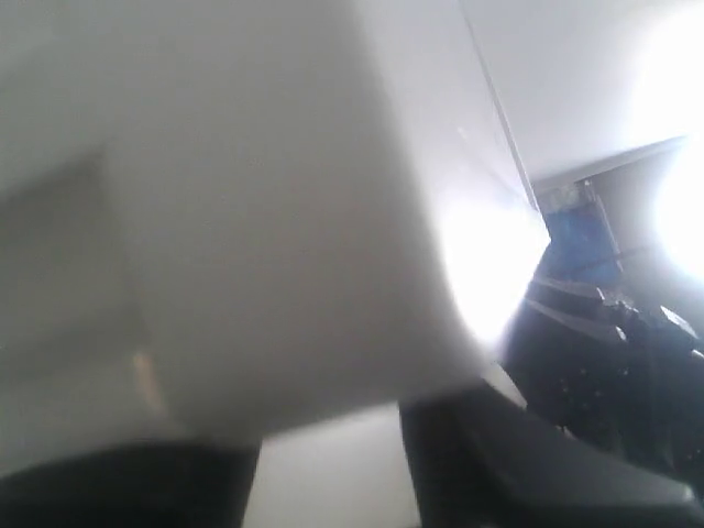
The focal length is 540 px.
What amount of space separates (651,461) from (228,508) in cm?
24.0

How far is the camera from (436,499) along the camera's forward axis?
0.298ft

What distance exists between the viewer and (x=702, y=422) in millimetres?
246

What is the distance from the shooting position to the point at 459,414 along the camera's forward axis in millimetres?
79

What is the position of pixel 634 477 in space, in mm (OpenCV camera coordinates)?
(31, 26, 60)

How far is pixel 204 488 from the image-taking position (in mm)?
63

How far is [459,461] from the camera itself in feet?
0.250

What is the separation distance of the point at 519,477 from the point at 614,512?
0.011m

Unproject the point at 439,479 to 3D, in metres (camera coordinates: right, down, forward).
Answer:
(0.014, 0.039, 0.088)

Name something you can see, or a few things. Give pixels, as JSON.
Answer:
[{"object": "white cabinet wall", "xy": [276, 220]}]

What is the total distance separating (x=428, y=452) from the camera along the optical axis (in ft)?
0.316

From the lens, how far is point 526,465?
6.3cm

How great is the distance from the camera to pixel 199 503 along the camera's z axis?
62 millimetres

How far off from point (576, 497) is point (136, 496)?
0.043 metres

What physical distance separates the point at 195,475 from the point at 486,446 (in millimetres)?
35
